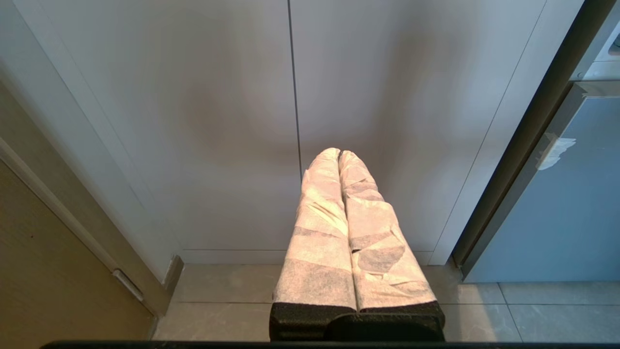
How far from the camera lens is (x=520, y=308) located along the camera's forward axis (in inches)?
43.27

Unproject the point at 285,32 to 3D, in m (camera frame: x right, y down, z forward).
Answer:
(-0.047, -0.272, 0.613)

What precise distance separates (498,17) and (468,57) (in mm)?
81

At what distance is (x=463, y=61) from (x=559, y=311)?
994 mm

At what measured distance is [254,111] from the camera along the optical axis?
0.743 m

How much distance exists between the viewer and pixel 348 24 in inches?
23.59

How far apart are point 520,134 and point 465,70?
274 mm

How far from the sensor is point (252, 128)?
0.779 m

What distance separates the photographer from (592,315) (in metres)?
1.074

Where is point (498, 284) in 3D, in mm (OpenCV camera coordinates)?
(691, 407, 1159)

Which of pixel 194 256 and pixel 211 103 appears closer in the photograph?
pixel 211 103

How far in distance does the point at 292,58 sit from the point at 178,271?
0.967m

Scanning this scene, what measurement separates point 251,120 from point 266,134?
0.177 ft

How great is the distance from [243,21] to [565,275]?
1.309m

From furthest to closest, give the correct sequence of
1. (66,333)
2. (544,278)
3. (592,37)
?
1. (544,278)
2. (66,333)
3. (592,37)

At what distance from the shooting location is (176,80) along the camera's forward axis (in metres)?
0.688

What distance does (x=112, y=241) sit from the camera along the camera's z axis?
839 mm

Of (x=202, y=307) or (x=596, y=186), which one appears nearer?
(x=596, y=186)

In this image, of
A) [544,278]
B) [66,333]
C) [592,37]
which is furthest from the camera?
[544,278]

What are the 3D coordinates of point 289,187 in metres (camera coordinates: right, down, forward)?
(-0.060, 0.039, 0.930)

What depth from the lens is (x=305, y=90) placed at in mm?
702

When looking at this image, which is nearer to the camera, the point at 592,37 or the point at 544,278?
the point at 592,37

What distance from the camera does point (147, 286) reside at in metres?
1.023
